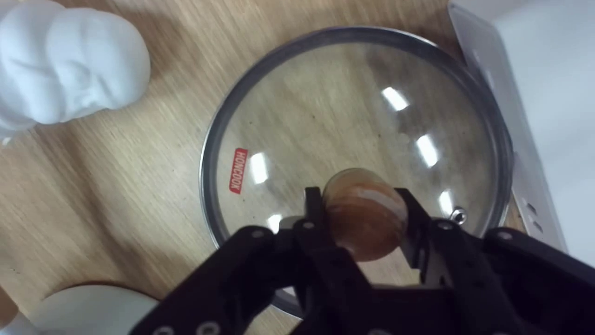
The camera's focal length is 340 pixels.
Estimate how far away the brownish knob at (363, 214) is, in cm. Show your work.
True size ≈ 4.2 cm
Endpoints: (327, 183), (398, 245)
Size in the image = sqrt((398 - 327)^2 + (245 - 183)^2) = 94 px
Depth = focal length * true size / size in the image = 340 * 4.2 / 94 = 15.2 cm
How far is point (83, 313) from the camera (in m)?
0.258
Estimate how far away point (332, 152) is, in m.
0.232
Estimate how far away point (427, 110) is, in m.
0.213
